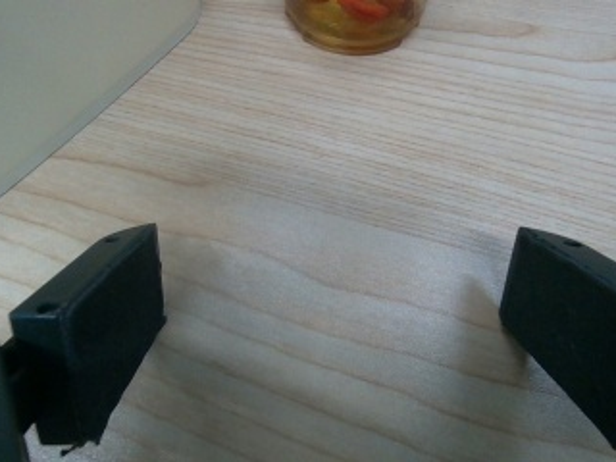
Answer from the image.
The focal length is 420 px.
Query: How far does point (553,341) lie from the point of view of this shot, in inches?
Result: 3.0 inches
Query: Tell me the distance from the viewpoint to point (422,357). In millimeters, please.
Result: 97 millimeters
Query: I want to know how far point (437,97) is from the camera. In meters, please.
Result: 0.135 meters
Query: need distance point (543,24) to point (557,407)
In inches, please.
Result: 5.2 inches
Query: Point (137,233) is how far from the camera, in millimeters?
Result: 81 millimeters
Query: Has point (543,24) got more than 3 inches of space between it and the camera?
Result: yes
